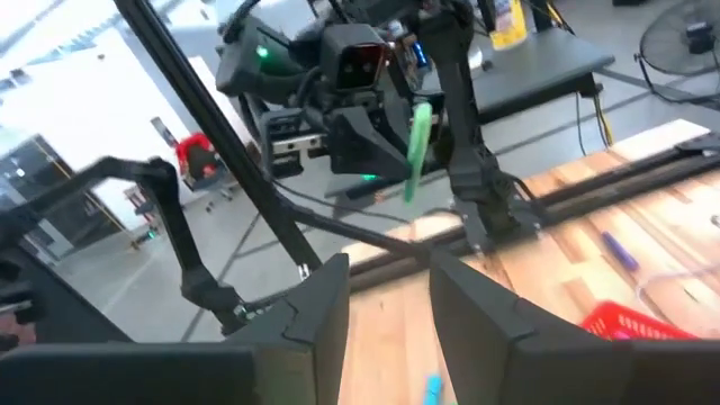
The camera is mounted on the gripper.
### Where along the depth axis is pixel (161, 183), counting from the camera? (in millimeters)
703

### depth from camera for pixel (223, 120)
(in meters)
0.591

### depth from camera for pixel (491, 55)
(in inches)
46.8

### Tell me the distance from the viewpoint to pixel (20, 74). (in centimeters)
415.6

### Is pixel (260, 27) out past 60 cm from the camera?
no

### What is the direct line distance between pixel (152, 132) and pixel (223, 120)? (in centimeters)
529.4

